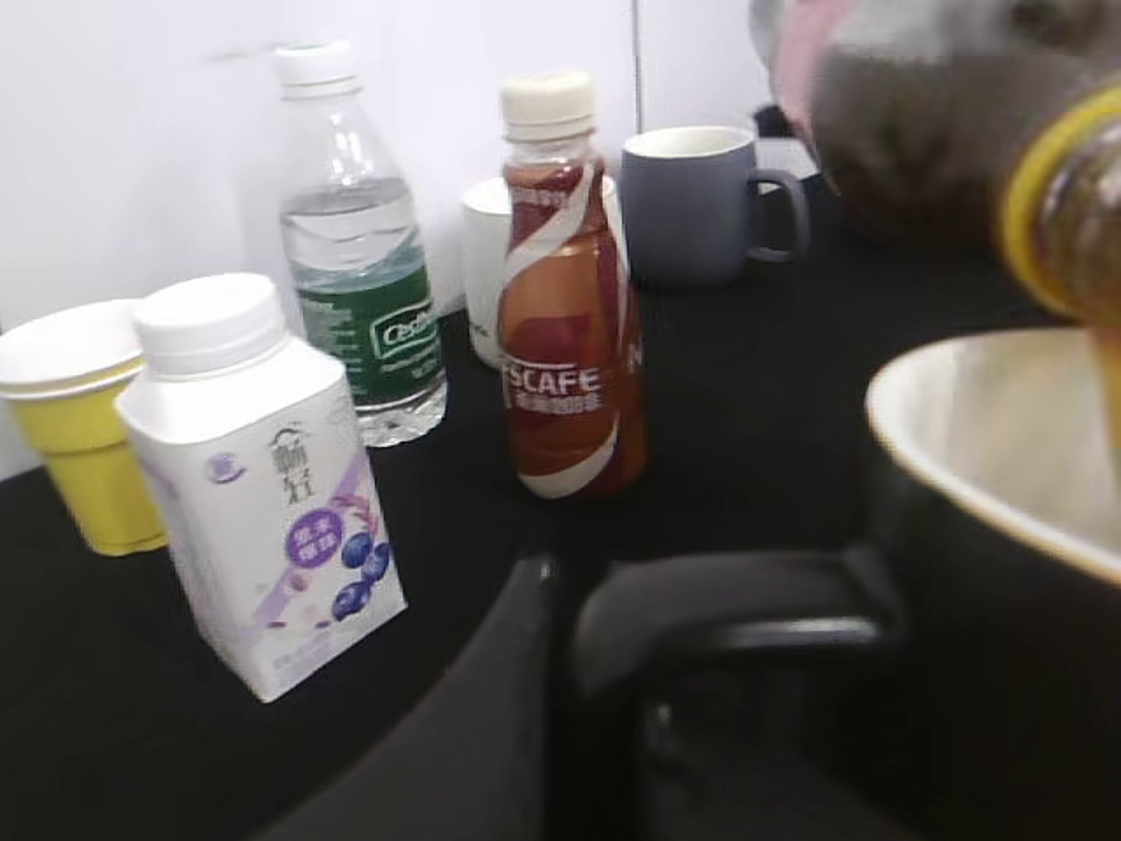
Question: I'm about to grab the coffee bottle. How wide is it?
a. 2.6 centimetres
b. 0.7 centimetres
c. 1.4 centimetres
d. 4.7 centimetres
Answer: d

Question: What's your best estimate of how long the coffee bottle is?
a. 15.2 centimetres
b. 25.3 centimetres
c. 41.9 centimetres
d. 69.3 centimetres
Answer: a

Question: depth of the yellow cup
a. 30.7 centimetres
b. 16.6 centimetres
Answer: a

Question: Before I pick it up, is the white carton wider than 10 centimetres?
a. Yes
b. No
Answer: b

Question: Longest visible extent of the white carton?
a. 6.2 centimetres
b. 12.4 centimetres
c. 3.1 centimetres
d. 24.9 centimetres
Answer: b

